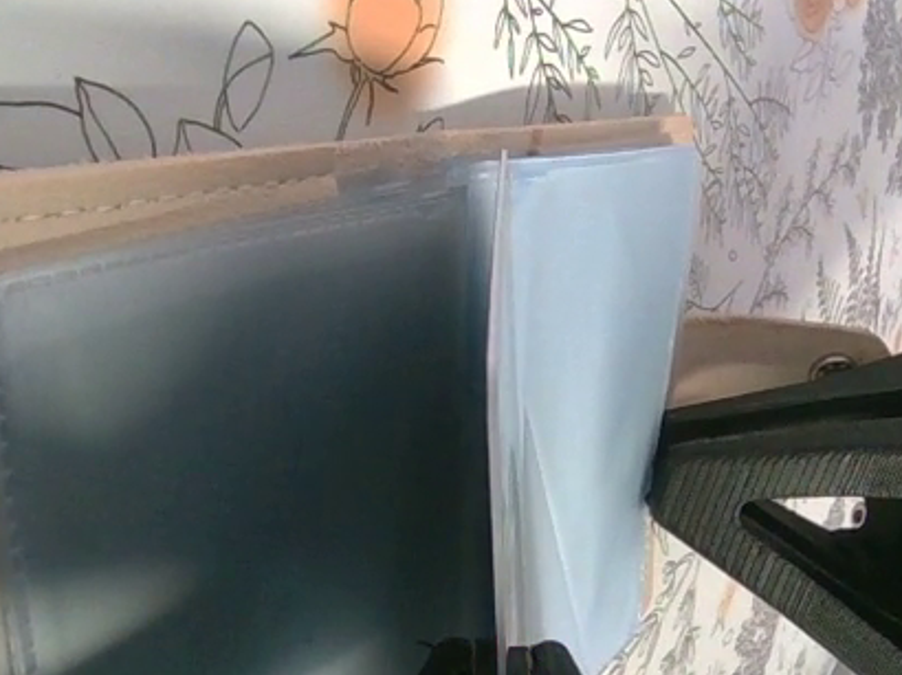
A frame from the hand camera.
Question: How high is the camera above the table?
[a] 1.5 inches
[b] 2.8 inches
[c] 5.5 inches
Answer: [b]

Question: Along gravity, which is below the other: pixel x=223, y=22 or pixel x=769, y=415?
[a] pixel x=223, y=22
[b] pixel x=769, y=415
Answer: [a]

